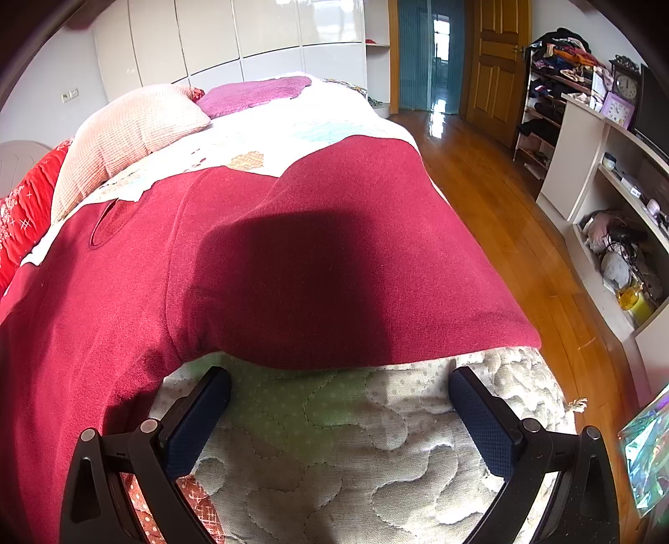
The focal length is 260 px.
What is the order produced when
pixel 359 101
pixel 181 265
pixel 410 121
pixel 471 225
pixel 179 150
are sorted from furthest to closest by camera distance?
1. pixel 410 121
2. pixel 471 225
3. pixel 359 101
4. pixel 179 150
5. pixel 181 265

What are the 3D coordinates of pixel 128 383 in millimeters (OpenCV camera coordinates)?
(-96, 40, 87)

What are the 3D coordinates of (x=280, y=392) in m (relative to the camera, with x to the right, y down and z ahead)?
(-0.022, 0.038, 0.096)

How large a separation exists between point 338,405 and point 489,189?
1501 mm

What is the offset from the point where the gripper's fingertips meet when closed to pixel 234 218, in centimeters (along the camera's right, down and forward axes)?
(-6.1, -8.3, 1.1)

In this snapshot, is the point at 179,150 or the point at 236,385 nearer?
the point at 236,385

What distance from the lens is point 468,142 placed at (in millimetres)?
1613

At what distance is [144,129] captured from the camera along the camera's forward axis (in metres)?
0.315

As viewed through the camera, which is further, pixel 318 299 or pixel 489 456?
pixel 318 299

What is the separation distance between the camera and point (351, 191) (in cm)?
11.8

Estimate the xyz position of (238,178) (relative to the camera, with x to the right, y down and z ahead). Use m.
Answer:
(-0.083, -0.101, 0.191)

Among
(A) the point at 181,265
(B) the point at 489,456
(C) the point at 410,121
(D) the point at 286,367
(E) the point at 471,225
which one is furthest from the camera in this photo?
(C) the point at 410,121

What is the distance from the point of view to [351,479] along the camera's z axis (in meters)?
0.074

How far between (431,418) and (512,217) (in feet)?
4.282

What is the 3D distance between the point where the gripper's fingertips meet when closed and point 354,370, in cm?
3.0

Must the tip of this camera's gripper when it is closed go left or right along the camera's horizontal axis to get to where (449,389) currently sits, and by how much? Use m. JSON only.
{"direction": "right", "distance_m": 0.047}

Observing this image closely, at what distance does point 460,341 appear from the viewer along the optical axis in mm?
105

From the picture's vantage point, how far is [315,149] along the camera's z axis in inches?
9.39

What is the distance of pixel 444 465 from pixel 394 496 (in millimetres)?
22

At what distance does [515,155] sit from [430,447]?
221.6 cm

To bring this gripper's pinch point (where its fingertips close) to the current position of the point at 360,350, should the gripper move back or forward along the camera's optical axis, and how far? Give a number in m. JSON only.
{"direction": "back", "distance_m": 0.033}

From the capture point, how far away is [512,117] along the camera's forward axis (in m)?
1.369

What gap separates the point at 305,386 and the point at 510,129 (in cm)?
248.5

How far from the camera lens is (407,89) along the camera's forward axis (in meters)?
1.975

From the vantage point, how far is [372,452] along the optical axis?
0.264ft

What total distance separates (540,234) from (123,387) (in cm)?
140.6

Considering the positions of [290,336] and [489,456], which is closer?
[489,456]
